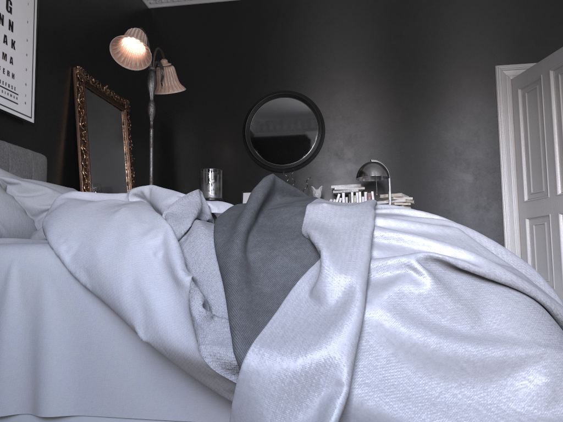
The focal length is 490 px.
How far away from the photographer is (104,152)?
176 inches

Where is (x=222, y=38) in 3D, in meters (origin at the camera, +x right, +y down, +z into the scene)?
(-0.68, -2.10, 5.63)

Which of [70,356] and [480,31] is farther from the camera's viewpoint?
[480,31]

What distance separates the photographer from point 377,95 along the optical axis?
5327 millimetres

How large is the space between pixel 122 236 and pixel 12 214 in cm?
98

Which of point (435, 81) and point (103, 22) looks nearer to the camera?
point (103, 22)

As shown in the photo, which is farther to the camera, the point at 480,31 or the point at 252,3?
the point at 252,3

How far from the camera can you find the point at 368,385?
1087 millimetres

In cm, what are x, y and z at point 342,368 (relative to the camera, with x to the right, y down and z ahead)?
(13, 32, 106)

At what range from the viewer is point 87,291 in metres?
1.53

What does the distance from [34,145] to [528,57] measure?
4828 mm

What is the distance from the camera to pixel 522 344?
44.6 inches

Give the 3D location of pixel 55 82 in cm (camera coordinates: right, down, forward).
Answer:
(-181, -111, 390)

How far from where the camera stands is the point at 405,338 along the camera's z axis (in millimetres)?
1121

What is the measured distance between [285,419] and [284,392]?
58mm

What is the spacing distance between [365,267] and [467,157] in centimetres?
437

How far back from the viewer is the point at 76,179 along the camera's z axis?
416 centimetres

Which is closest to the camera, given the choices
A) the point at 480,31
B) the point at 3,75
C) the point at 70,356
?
the point at 70,356

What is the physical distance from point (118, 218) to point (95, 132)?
3088mm

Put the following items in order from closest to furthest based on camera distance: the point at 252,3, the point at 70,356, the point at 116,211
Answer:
the point at 70,356
the point at 116,211
the point at 252,3

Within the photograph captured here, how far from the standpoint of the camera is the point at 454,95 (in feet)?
17.1

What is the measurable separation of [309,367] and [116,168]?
406cm

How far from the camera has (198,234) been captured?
1496mm
